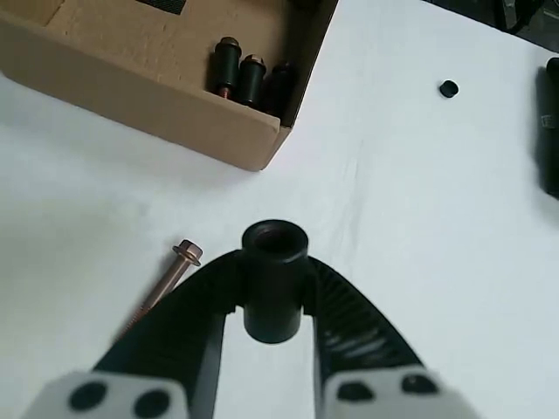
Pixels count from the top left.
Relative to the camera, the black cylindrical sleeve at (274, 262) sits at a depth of 11.3 centimetres.
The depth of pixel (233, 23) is 32.8 centimetres.
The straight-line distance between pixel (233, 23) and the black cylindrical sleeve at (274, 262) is 27.8 centimetres.
